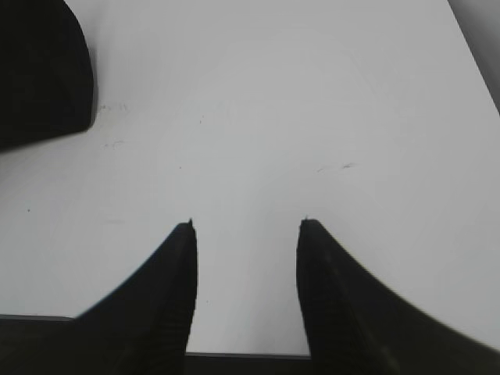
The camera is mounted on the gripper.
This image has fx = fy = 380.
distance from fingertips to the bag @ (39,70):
13 in
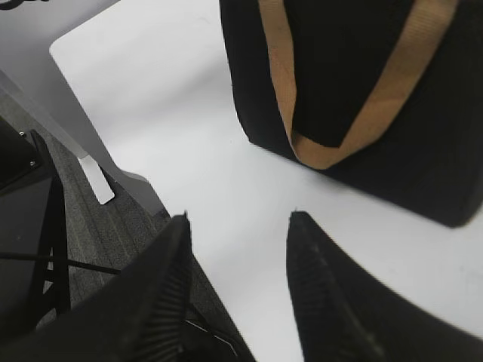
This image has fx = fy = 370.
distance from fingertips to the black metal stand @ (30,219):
16 in
